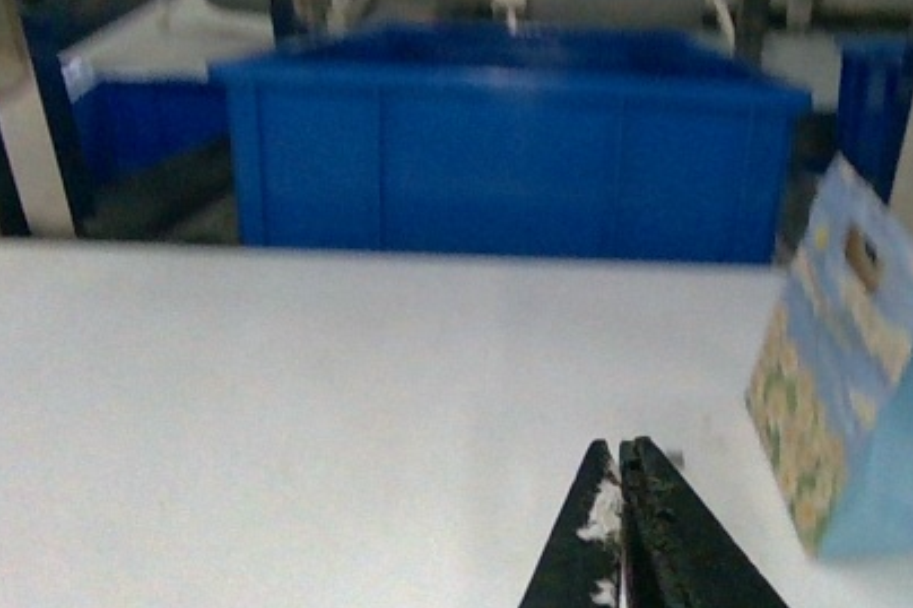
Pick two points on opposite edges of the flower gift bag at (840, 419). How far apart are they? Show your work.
Real span ≈ 17.9 cm
Edge pixels: (829, 557), (861, 181)
Apparent span = √((861 − 829)² + (557 − 181)²) = 377 px
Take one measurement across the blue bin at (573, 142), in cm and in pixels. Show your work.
Real span ≈ 44.1 cm
Edge pixels: (231, 130), (789, 150)
Apparent span = √((789 − 231)² + (150 − 130)²) = 558 px
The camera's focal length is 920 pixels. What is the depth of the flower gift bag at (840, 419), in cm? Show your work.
Depth = focal length × real span / apparent span = 920 × 17.9 / 377 = 43.7 cm
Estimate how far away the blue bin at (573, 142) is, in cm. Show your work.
Depth = focal length × real span / apparent span = 920 × 44.1 / 558 = 72.7 cm
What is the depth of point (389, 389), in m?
0.547
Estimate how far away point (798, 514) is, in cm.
44.6
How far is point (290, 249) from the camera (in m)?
0.761
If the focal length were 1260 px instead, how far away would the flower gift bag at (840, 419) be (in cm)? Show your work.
Depth = focal length × real span / apparent span = 1260 × 17.9 / 377 = 59.8 cm
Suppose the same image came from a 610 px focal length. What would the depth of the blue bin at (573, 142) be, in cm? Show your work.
Depth = focal length × real span / apparent span = 610 × 44.1 / 558 = 48.2 cm
